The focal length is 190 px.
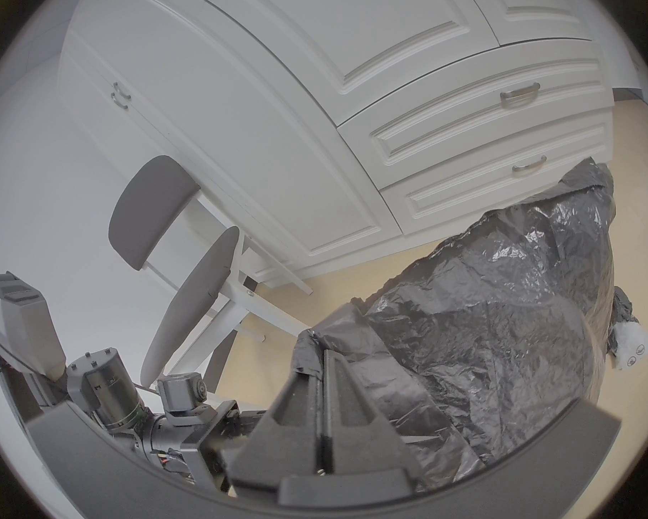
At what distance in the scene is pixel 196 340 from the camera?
0.953 feet

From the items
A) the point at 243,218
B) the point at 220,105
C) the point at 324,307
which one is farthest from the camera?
the point at 324,307

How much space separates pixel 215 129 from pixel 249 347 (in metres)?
0.916

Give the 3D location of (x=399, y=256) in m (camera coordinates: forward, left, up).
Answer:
(0.622, -0.265, 0.010)

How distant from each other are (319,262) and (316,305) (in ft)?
0.586

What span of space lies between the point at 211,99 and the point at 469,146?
0.607 meters

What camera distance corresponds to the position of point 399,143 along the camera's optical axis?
0.343 m

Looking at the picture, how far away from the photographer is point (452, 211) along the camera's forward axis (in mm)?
446

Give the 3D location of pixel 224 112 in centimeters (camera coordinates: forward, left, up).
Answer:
(34.2, 24.2, 35.9)

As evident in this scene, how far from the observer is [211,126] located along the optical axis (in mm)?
371

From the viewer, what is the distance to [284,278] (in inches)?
36.67

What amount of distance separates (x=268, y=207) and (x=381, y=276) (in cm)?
44.5

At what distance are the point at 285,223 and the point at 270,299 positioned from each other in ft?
1.796

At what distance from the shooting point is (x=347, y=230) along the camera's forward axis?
1.935 ft

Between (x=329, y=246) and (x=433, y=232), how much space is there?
0.352 metres

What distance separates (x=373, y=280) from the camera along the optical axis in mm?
639

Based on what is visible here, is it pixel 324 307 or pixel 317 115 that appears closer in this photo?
pixel 317 115

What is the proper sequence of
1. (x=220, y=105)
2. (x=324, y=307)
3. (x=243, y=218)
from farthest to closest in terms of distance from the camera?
(x=324, y=307), (x=243, y=218), (x=220, y=105)

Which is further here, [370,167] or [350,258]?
[350,258]

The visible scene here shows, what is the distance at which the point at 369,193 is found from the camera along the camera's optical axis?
0.468m

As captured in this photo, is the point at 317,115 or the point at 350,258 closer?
the point at 317,115

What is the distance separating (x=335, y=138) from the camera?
1.219 ft

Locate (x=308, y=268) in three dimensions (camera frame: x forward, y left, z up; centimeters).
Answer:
(81.0, 6.5, -3.9)
